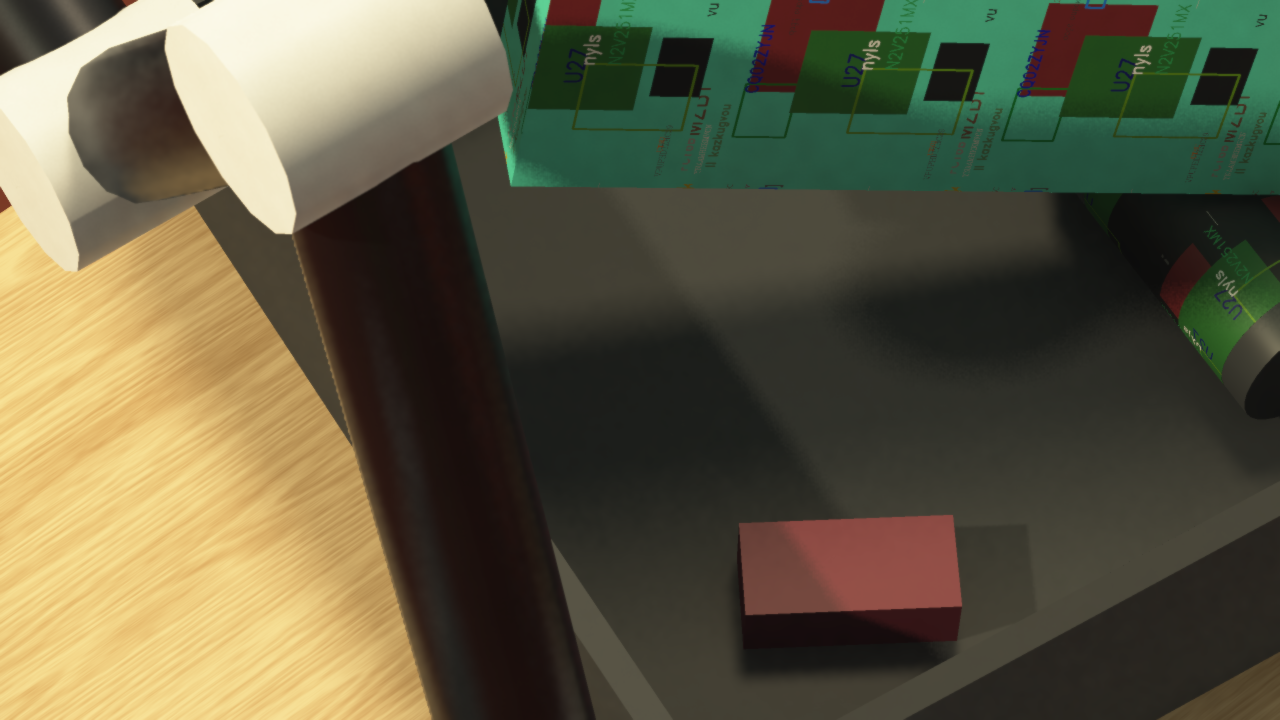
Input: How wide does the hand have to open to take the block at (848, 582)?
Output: 0.05 m wide.
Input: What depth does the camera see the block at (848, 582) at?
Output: The block at (848, 582) sits about 1.70 m away.
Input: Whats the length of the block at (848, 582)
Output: About 0.08 m.
